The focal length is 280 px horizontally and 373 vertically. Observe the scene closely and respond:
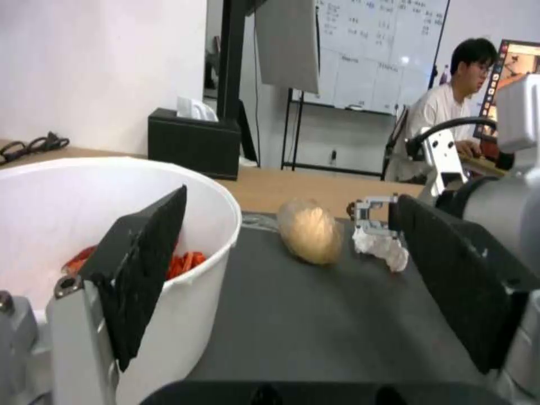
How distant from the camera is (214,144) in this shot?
620 millimetres

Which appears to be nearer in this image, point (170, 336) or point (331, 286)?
point (170, 336)

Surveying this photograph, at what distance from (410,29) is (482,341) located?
3.50 m

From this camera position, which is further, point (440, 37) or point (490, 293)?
point (440, 37)

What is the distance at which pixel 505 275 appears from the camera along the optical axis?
7.6 centimetres

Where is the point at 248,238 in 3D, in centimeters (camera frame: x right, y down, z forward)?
(-3.1, 3.9, 42.1)

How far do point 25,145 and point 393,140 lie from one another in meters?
2.24

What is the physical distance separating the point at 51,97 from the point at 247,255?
0.61 metres

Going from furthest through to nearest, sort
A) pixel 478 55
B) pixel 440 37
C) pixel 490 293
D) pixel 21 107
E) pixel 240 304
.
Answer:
pixel 440 37, pixel 478 55, pixel 21 107, pixel 240 304, pixel 490 293

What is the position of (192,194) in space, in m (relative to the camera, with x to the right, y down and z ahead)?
(-0.092, -0.009, 0.329)

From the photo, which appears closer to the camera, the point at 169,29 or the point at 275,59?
the point at 169,29

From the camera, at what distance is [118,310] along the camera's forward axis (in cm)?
7.7

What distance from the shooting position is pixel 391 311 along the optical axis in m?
0.33

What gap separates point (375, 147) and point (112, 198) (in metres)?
3.42

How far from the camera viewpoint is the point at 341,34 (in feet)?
9.08

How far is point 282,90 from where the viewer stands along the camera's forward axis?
293.0cm

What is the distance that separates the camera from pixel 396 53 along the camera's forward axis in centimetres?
296.6

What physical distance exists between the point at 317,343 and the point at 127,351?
0.22 metres

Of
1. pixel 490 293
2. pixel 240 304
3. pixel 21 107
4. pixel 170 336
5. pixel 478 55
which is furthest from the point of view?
pixel 478 55

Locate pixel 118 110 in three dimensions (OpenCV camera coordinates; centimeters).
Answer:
(-37.9, -17.7, 68.2)

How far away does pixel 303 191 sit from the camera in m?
0.64

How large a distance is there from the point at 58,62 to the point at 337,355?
75.7cm

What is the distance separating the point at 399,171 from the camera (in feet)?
6.95
